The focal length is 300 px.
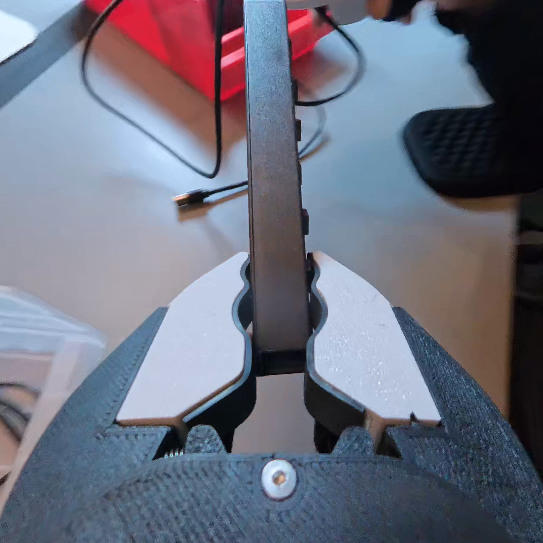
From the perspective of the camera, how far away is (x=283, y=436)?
8.61 inches

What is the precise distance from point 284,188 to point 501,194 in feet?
1.14

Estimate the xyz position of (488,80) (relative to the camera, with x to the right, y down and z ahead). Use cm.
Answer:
(22.6, -19.9, 30.4)

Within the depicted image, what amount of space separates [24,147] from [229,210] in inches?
8.41

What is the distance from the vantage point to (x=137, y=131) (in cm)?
32.9

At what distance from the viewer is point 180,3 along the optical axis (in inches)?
10.88

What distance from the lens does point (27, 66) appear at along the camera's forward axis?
1.158 ft

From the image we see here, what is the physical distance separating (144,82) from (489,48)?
0.36 m

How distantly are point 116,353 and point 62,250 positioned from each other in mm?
236

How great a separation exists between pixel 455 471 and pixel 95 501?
0.204 feet

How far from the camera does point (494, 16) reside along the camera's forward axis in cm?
24.8

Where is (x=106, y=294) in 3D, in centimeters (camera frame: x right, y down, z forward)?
(-13.7, 2.0, 25.2)

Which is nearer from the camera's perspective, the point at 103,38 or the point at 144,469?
the point at 144,469

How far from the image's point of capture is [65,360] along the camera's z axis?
0.18 meters

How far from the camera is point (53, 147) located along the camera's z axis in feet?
1.01

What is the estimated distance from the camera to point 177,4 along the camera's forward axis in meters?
0.28

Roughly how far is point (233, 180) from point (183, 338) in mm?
258

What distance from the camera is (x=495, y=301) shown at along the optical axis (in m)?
0.28

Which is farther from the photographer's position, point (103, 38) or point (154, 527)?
point (103, 38)

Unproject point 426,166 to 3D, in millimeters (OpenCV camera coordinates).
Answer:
(173, -117, 328)
